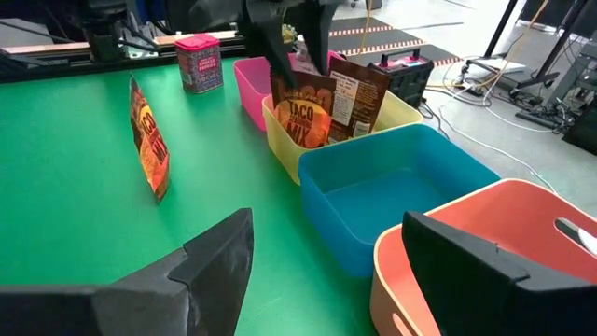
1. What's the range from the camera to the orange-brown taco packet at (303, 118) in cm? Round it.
About 36 centimetres.
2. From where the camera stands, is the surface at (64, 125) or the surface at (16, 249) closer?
The surface at (16, 249), by the look of it.
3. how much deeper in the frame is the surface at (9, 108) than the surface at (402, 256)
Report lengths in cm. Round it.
Around 19 centimetres deeper.
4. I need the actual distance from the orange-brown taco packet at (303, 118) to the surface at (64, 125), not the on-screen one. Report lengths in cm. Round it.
I get 35 centimetres.
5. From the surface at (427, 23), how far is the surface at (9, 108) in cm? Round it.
Straight line: 431 centimetres.
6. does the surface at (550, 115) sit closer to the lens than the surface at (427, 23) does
yep
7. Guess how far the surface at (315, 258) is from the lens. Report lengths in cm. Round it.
30 centimetres or so.
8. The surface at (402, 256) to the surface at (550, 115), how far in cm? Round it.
Somewhere around 278 centimetres.
